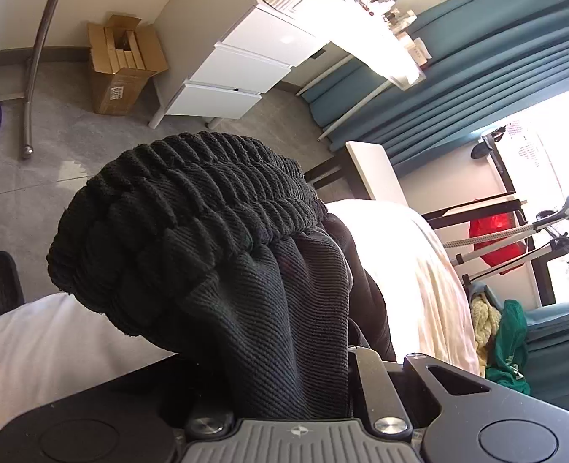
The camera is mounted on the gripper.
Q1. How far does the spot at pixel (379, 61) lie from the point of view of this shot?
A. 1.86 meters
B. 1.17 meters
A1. B

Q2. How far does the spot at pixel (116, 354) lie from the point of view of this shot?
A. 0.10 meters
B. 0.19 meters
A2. B

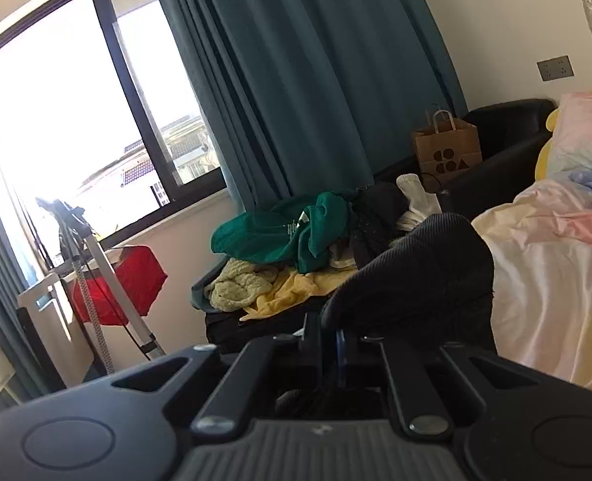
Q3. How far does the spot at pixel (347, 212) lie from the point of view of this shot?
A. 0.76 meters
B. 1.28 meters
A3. B

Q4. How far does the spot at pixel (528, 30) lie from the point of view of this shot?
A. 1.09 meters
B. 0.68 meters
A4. A

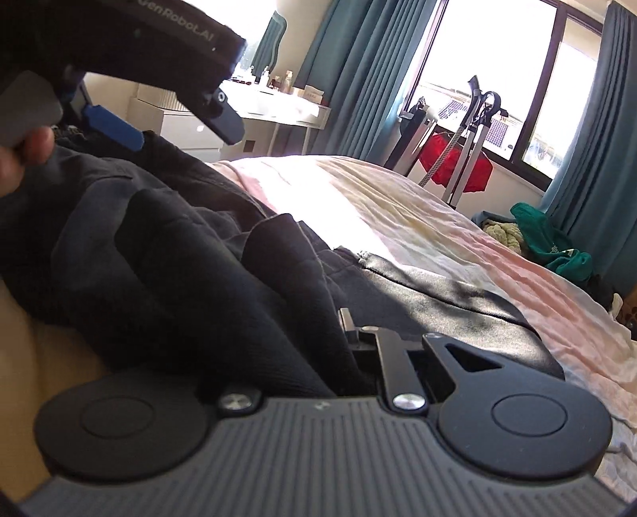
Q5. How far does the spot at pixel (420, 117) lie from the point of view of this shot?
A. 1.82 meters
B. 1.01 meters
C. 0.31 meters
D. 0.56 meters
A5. B

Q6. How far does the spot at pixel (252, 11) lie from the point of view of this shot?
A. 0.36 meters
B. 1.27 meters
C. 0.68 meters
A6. B

